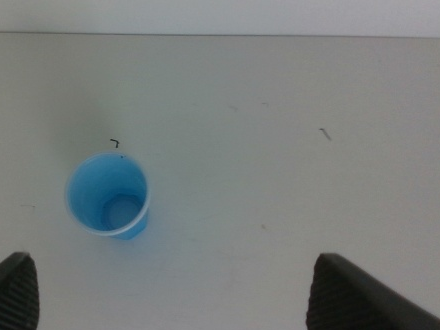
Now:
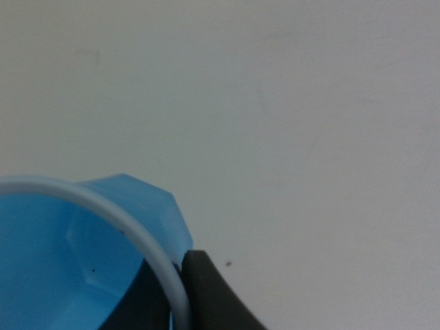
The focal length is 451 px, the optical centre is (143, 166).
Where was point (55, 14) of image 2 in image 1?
[14, 187]
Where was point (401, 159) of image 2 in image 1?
[213, 283]
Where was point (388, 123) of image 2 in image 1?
[205, 260]
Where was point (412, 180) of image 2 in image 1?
[220, 298]
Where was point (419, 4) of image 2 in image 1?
[222, 191]
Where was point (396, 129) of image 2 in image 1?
[210, 264]
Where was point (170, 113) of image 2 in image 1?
[75, 249]
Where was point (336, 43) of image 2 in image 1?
[175, 211]
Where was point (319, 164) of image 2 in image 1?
[164, 285]
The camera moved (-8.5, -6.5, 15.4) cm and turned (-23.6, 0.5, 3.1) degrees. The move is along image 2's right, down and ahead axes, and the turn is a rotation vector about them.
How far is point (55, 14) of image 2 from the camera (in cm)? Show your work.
In image 1: (14, 187)
Lens distortion: small
Corrected for the turn = (14, 187) rotated by (23.6, -0.5, -3.1) degrees = (-3, 1)
Disparity in x = -3 − 55 = -58 px
Pixels from centre = -3 − 143 = -146 px
Depth = (focal length × move right − pixels from centre × move ahead) / disparity = (451 × (-8.5) − (-146) × 15.4) / (-58) = (-3833.5 − (-2248.4)) / (-58) = -1585.1 / (-58) = 27.3 cm
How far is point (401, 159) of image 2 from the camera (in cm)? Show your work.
In image 1: (213, 283)
Lens distortion: small
Corrected for the turn = (213, 283) rotated by (23.6, -0.5, -3.1) degrees = (209, 90)
Disparity in x = 209 − 401 = -192 px
Pixels from centre = 209 − 143 = 66 px
Depth = (focal length × move right − pixels from centre × move ahead) / disparity = (451 × (-8.5) − 66 × 15.4) / (-192) = (-3833.5 − 1016.4) / (-192) = -4849.9 / (-192) = 25.3 cm
